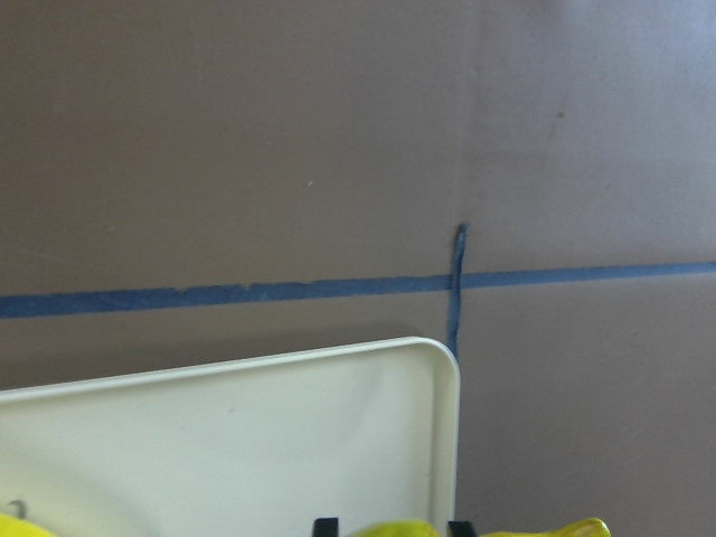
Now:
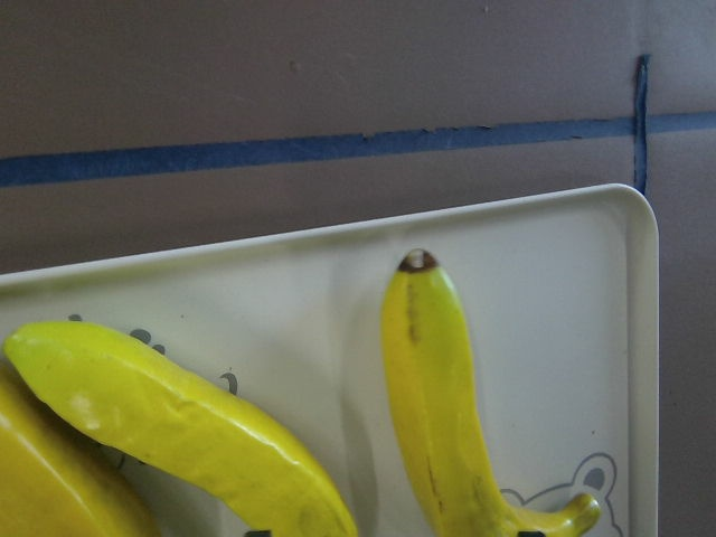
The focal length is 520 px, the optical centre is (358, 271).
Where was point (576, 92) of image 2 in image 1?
[395, 254]
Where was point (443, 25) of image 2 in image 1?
[267, 195]
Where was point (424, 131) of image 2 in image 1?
[239, 286]
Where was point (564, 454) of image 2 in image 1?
out of view
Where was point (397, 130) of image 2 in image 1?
[212, 285]
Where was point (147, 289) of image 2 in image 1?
out of view
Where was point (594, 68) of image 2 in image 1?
[414, 234]
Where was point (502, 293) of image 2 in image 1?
[305, 427]
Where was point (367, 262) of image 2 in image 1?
[168, 401]
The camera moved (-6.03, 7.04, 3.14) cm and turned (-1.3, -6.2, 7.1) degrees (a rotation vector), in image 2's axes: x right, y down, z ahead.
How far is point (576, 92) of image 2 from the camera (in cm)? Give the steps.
Same point in image 1: (395, 254)
Lens distortion: small
Corrected for the turn = (395, 254) rotated by (1.3, 6.2, -7.1) degrees = (449, 234)
Parallax in y = 234 - 92 = 142 px
Pixels from centre = 234 - 271 = -37 px
Depth = (focal length · move down - pixels from centre · move ahead) / parallax = (520 · 7.04 - (-37) · 3.14) / 142 = (3660.8 - (-116.18)) / 142 = 3776.98 / 142 = 26.6 cm
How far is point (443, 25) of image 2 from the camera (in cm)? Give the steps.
Same point in image 1: (267, 195)
Lens distortion: small
Corrected for the turn = (267, 195) rotated by (1.3, 6.2, -7.1) degrees = (315, 192)
Parallax in y = 192 - 25 = 167 px
Pixels from centre = 192 - 271 = -79 px
Depth = (focal length · move down - pixels from centre · move ahead) / parallax = (520 · 7.04 - (-79) · 3.14) / 167 = (3660.8 - (-248.06)) / 167 = 3908.86 / 167 = 23.4 cm
